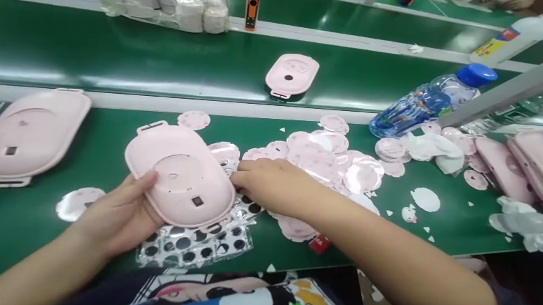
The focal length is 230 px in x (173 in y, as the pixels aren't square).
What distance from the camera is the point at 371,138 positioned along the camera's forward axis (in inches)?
17.30

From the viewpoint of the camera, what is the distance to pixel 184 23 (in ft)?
1.51

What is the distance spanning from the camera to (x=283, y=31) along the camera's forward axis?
1.772 ft

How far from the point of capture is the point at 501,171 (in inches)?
16.36

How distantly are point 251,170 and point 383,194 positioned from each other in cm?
23.9

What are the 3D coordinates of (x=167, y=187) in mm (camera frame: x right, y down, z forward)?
(-125, 53, 286)

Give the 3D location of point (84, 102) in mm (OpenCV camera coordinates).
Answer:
(-286, -104, 348)

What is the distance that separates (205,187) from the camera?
0.958ft

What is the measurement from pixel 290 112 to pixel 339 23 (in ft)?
5.98

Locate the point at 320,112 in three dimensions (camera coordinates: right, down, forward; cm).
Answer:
(9.8, -10.5, 43.2)

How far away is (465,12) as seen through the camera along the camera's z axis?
2.999 feet

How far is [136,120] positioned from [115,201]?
0.617 ft

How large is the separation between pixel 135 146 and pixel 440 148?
0.50 metres

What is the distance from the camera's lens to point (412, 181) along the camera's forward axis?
40.7 centimetres

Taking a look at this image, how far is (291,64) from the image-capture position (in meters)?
0.45

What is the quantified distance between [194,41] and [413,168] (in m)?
0.61

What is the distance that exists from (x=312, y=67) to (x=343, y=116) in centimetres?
16.1

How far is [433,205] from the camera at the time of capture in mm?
391
